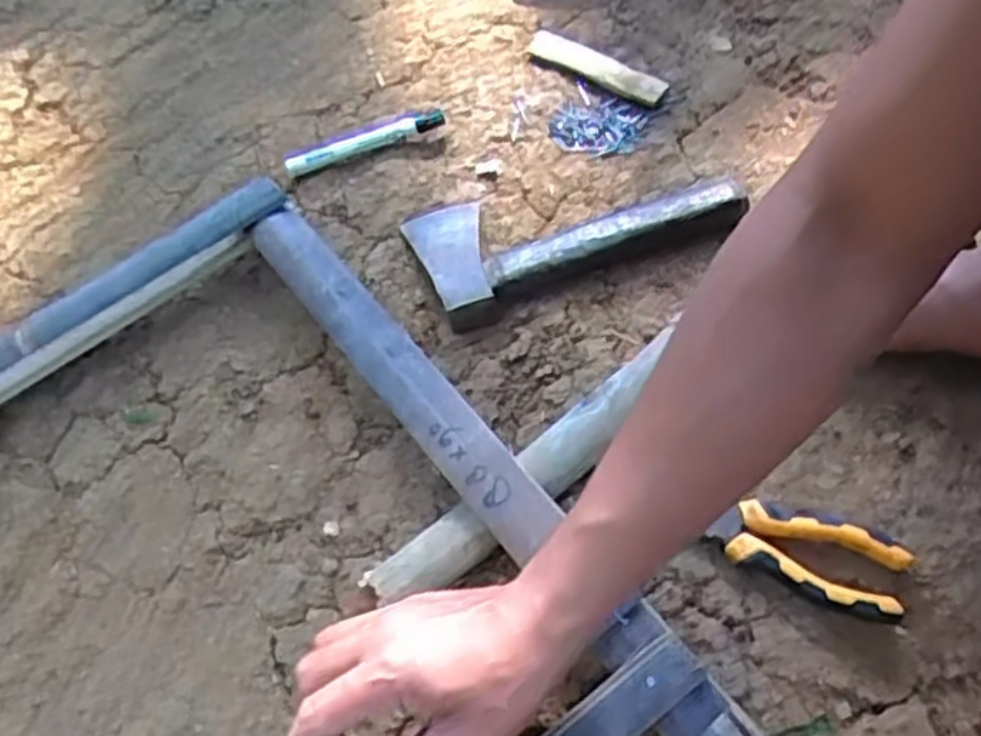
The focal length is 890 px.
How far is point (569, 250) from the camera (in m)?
0.70
